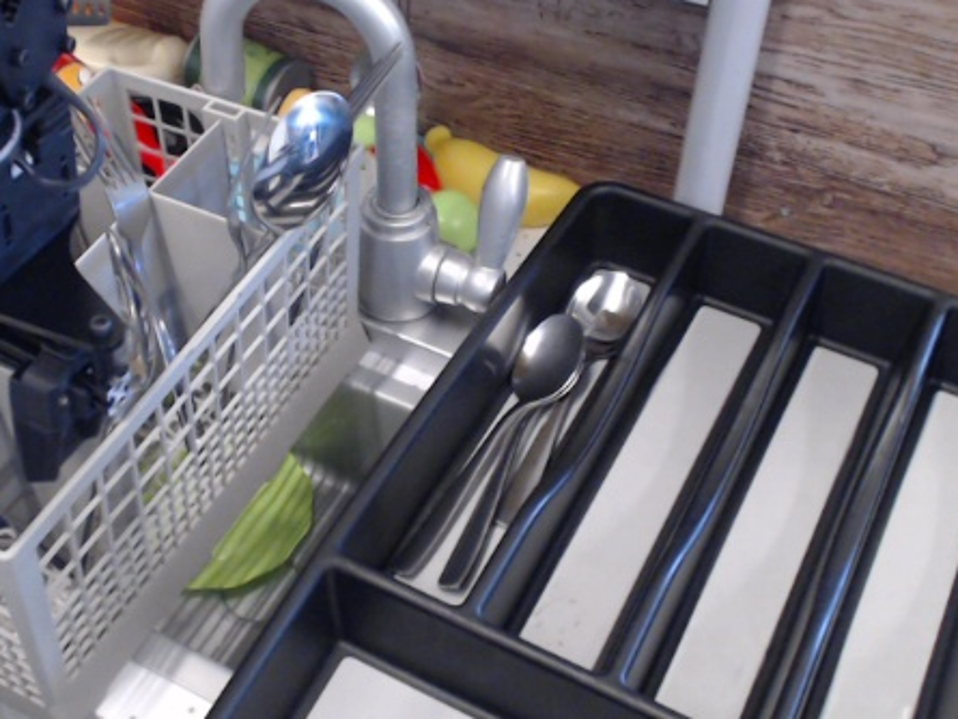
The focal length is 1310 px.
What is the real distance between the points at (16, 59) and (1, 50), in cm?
0.9
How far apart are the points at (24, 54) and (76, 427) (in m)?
0.121
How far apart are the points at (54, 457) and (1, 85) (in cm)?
11.4
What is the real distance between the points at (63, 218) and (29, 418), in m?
0.056
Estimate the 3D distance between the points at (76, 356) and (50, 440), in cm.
2.8
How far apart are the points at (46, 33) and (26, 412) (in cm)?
10.2
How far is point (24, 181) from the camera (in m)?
0.337
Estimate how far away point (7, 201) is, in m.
0.333
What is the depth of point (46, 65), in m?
0.319
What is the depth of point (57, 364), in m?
0.347
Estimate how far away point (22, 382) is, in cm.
34.5
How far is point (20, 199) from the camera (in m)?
0.338
